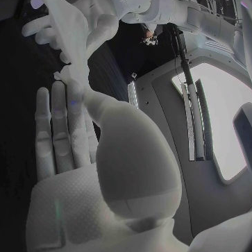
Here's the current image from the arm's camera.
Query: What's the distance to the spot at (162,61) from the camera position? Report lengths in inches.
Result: 99.8
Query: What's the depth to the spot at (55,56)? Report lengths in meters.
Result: 0.486
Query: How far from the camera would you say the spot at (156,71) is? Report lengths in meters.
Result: 2.607
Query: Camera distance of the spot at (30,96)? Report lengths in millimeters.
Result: 303
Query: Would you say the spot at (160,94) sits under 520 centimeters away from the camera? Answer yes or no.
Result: yes
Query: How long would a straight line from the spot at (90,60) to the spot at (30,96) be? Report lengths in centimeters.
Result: 95.1
